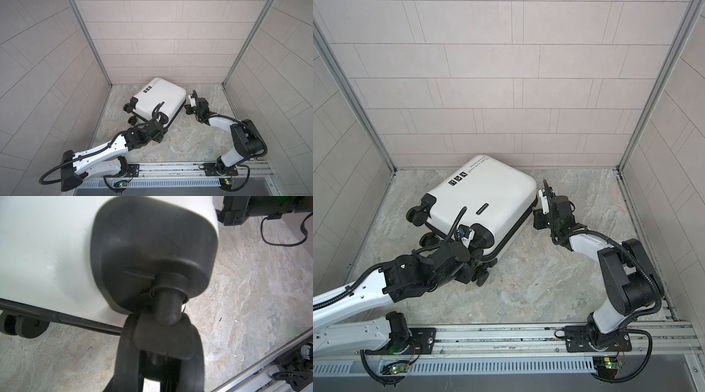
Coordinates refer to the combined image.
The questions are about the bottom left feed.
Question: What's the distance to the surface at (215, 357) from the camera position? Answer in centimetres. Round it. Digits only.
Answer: 27

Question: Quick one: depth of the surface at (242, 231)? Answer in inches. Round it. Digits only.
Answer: 15

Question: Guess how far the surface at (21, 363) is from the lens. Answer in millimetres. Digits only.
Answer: 223

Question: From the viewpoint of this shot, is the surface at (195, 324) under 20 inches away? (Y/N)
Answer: Y

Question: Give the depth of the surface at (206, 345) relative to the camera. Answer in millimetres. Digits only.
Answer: 274

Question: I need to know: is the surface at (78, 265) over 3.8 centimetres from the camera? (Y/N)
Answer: Y

